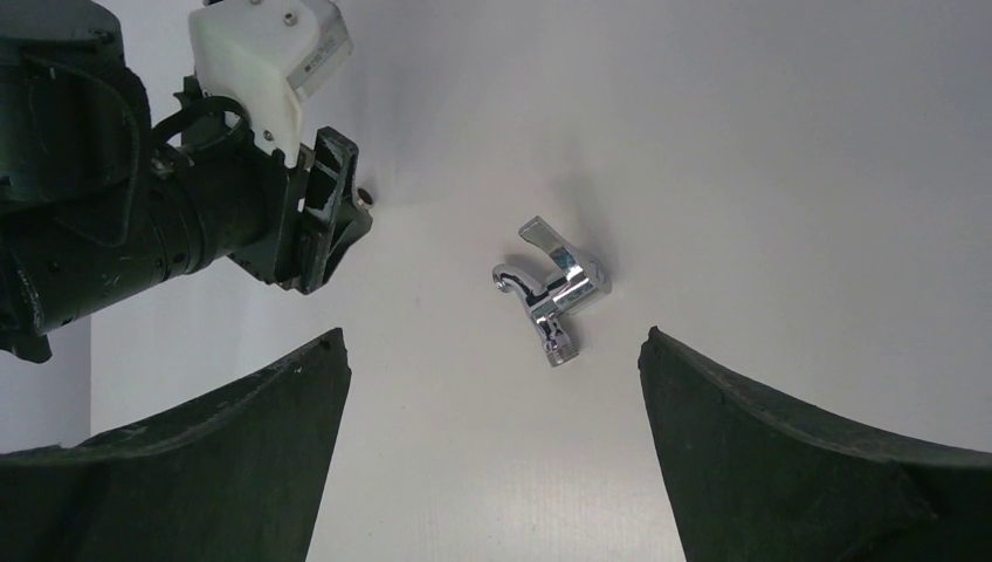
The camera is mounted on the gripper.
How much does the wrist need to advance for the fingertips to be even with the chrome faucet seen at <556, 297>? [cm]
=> 10.4
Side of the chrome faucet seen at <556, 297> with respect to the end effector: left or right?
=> right
